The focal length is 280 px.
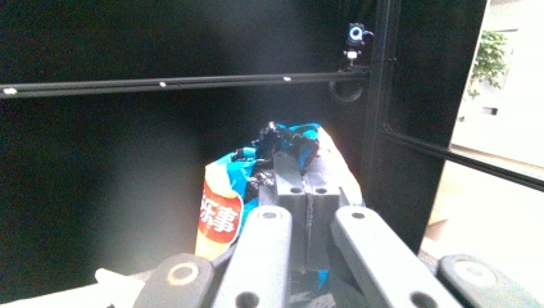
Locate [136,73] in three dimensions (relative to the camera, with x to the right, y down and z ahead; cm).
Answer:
(-54.4, -32.1, 111.9)

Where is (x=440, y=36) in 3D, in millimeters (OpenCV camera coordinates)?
(691, -477, 1129)

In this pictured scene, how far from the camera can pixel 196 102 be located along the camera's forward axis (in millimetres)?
1203

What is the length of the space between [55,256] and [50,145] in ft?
1.553

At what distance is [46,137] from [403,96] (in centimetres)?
151.3

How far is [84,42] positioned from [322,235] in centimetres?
126.5

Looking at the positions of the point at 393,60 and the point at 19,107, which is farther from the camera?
the point at 393,60

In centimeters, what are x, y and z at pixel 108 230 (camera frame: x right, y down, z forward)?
(-70.7, 33.4, 120.1)

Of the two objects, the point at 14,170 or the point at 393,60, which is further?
the point at 393,60

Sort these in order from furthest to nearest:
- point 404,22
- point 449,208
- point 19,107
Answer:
point 449,208 → point 404,22 → point 19,107

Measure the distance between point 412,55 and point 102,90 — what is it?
1314mm

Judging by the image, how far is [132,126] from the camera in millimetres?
1131

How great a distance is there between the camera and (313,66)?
1.406 m

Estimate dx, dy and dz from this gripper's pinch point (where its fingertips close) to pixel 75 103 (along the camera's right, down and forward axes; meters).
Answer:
(-0.745, -0.194, 0.924)

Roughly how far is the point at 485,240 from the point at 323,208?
86.39 inches

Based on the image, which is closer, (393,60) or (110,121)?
(110,121)

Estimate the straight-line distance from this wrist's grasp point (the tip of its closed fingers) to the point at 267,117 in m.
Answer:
1.247

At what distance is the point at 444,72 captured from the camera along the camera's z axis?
1.134m

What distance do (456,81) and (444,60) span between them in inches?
3.97

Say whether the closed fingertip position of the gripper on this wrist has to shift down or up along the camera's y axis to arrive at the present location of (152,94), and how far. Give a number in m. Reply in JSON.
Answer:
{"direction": "up", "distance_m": 0.246}

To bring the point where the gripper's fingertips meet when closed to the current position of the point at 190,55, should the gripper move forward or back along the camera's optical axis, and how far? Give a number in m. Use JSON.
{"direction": "forward", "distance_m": 1.064}

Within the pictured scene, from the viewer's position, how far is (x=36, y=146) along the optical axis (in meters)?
1.025

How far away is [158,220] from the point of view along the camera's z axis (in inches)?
50.12

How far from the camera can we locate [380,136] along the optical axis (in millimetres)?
1460

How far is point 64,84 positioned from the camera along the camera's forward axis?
1.015m

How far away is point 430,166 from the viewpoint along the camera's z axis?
1.227m

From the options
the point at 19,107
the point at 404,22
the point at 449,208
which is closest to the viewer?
the point at 19,107
